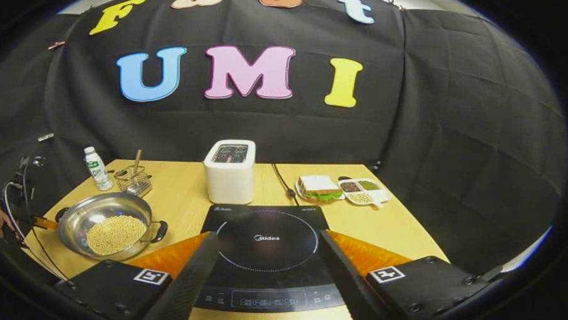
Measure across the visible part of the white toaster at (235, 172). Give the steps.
Actual size ≈ 11.7 cm
Endpoints: (206, 172), (254, 172)
Size in the image = 254 − 206 = 48 px
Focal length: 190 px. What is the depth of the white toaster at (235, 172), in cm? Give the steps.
Distance = focal length × actual size / size in the image = 190 × 11.7 / 48 = 46.3 cm
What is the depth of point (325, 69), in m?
0.645
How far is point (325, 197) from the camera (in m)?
0.498
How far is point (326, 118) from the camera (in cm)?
77.5
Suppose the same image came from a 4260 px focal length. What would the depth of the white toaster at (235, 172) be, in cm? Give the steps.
Distance = focal length × actual size / size in the image = 4260 × 11.7 / 48 = 1038.4 cm
